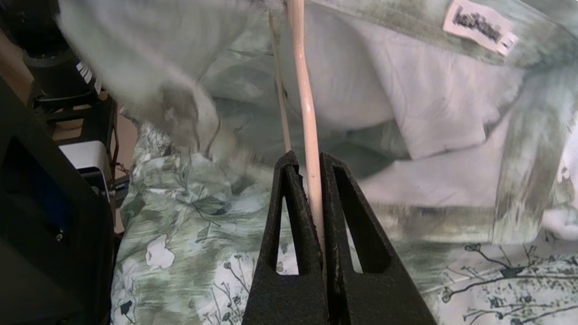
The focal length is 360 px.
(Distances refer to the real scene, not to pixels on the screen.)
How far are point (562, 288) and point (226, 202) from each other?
0.298 metres

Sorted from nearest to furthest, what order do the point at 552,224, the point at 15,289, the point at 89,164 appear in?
the point at 552,224 < the point at 15,289 < the point at 89,164

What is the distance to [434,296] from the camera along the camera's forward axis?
0.844 ft

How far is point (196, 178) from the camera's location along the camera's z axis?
41.3 cm

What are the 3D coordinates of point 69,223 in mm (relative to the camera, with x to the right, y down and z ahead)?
(-264, 74, 420)

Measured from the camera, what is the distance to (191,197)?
0.402m

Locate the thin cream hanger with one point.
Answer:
(306, 99)

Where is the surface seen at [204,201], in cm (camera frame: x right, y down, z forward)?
(-9.5, 4.4, 39.7)

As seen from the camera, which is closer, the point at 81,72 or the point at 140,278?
the point at 140,278

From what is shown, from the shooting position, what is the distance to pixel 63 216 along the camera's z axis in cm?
41.6

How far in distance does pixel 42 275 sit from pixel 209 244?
159mm

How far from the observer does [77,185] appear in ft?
1.441

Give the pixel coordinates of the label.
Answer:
(477,25)

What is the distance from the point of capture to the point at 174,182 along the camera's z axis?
1.380 ft

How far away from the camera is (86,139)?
568mm

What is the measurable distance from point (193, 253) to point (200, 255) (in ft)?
0.035

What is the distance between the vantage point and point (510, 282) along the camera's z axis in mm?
241

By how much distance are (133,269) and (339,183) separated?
362 mm
